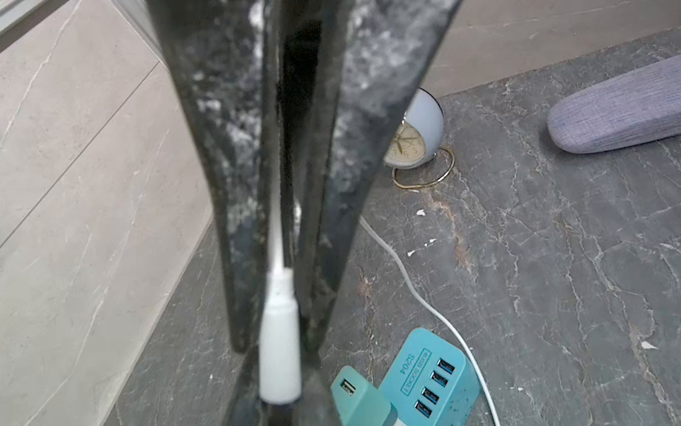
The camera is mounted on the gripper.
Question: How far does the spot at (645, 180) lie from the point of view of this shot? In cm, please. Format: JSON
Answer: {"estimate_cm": 37.3}

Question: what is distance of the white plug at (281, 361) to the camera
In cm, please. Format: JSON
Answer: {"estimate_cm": 7.7}

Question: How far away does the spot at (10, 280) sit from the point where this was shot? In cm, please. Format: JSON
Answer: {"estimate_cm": 49.3}

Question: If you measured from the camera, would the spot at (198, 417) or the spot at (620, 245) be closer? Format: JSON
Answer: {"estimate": "spot at (620, 245)"}

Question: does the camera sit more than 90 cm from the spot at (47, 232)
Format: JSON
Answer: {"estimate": false}

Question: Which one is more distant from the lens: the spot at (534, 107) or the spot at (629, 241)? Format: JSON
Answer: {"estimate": "spot at (534, 107)"}

